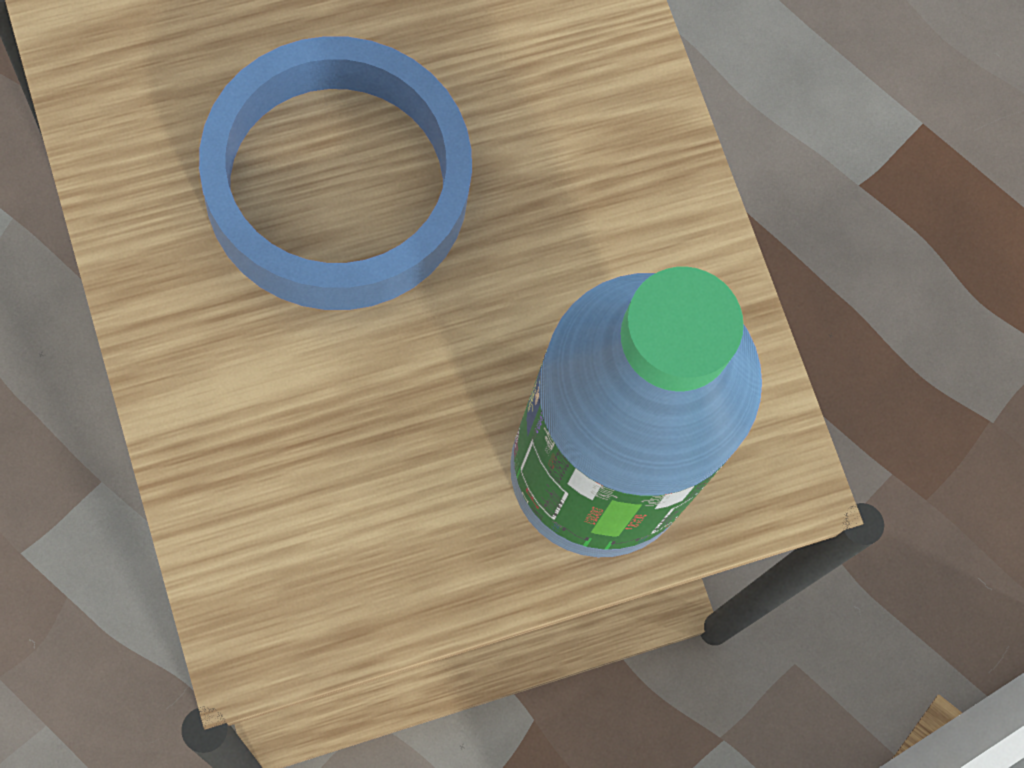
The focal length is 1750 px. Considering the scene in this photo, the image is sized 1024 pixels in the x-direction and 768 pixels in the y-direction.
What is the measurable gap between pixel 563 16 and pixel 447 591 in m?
0.22

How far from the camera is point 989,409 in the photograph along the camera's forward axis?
35.72 inches

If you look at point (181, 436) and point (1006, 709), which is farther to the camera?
point (1006, 709)

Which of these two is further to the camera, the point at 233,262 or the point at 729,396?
the point at 233,262

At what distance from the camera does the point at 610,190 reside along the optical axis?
2.089ft

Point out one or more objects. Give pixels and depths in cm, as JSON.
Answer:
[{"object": "bottle", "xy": [634, 409], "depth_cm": 47.1}]

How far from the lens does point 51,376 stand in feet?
2.85

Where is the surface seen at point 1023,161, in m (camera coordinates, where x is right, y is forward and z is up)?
(0.276, 0.948, 0.120)

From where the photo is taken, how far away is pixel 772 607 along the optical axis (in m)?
0.74

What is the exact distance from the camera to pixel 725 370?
47.1 centimetres

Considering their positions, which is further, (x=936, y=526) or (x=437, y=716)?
(x=936, y=526)

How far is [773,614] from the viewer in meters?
0.87

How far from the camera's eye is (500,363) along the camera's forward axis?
0.61 m

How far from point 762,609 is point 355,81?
28.9cm

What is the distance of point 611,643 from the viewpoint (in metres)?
0.85

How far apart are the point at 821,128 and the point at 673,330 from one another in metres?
0.53

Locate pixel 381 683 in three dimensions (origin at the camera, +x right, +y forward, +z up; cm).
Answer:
(-6.2, 83.1, -14.2)

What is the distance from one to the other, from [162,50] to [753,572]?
40.4cm
